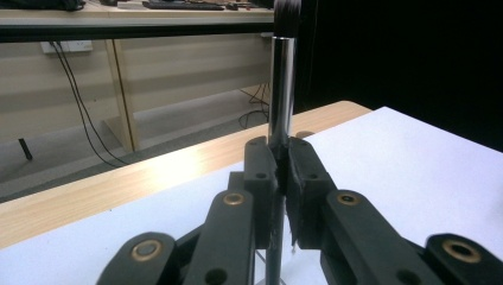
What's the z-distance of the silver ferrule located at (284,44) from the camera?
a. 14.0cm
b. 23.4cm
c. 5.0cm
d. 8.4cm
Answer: d
